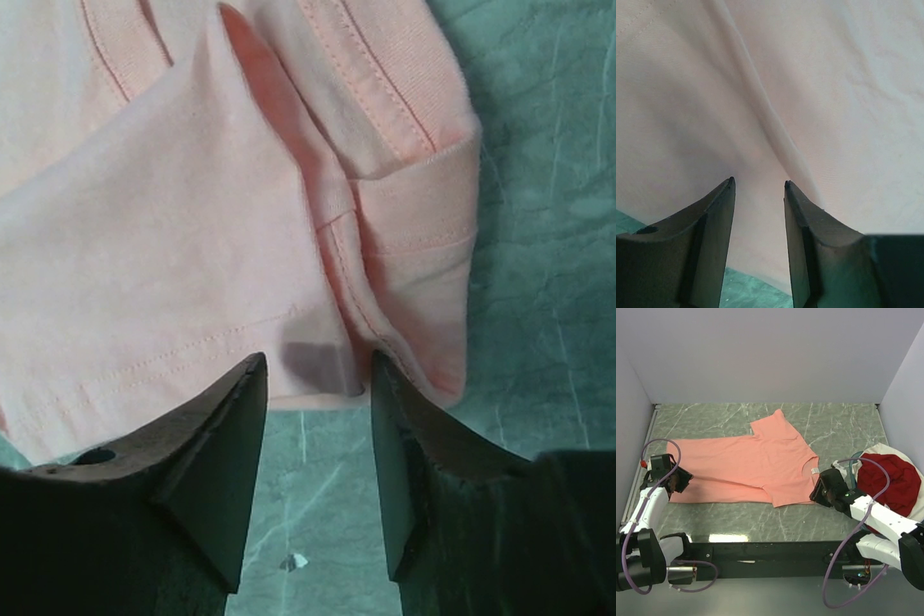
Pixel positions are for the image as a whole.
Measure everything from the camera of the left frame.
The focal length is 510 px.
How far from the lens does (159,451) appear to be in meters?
0.080

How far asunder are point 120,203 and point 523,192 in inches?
4.81

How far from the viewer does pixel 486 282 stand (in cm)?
14.0

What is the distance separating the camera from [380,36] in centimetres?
13.0

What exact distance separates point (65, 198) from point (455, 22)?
0.425 ft

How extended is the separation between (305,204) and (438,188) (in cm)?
3.7

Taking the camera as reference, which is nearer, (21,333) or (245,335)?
(245,335)

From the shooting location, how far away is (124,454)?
8.0cm

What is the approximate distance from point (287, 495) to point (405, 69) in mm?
155

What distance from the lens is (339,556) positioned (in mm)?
196

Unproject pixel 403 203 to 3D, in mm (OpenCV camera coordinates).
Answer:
(25, -27, 128)

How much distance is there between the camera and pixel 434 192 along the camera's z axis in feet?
0.401

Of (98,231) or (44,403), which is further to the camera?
(44,403)

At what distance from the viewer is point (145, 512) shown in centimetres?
6.0

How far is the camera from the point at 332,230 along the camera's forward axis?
0.139m

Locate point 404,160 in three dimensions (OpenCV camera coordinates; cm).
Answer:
(2.6, -4.0, 13.6)

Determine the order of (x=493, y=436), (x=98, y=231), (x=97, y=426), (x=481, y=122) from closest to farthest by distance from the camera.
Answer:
1. (x=481, y=122)
2. (x=493, y=436)
3. (x=98, y=231)
4. (x=97, y=426)
